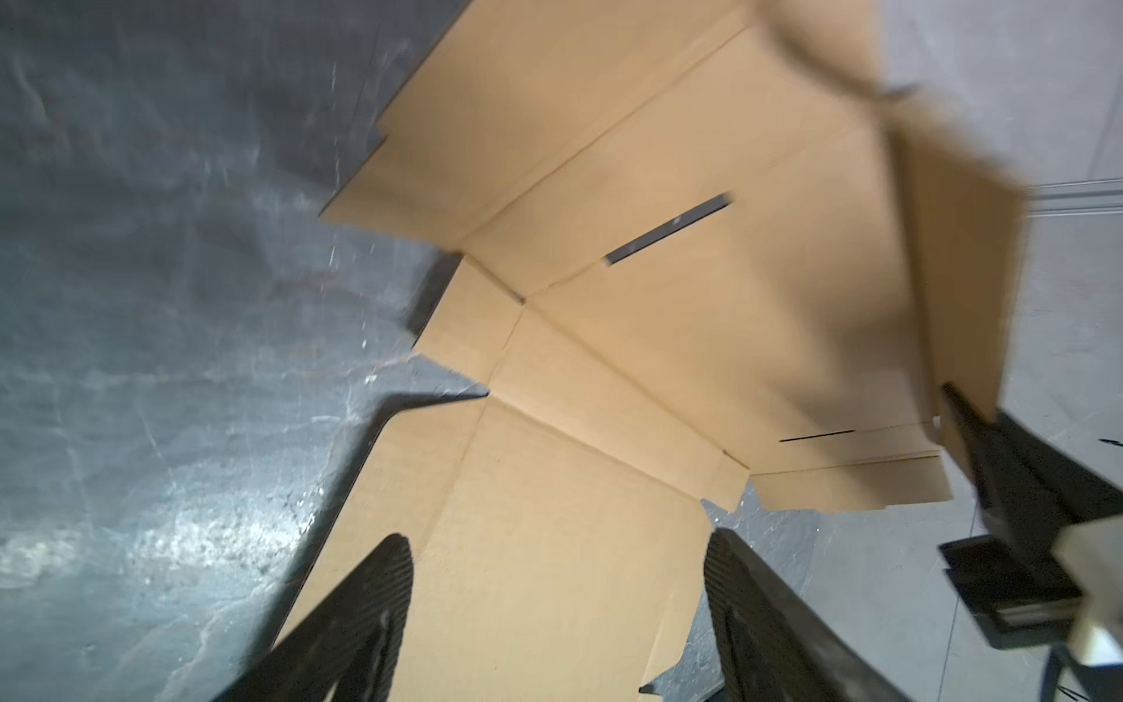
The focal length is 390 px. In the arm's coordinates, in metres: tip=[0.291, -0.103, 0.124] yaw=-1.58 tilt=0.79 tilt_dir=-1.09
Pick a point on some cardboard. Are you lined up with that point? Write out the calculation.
Cardboard: at (758, 349)
Where the gripper would land if lowered vertically: (398, 430)
Error right in the picture ≈ 0.181 m
Error up in the picture ≈ 0.025 m
Picture right, in the arm's axes = (cos(yaw), sin(yaw)) = (cos(-1.58), sin(-1.58)) = (-0.009, -1.000)
Picture up, in the arm's axes = (-sin(yaw), cos(yaw)) = (1.000, -0.009)
Move = error right × picture right + error up × picture up = 0.181 × (-0.009, -1.000) + 0.025 × (1.000, -0.009) = (0.023, -0.181) m
New position = tip + move = (0.291, -0.103) + (0.023, -0.181) = (0.314, -0.284) m
Distance to move = √(0.023² + (-0.181)²) = 0.182 m
Lined up (within 0.02 m)? 0.182 ≥ 0.02, so no
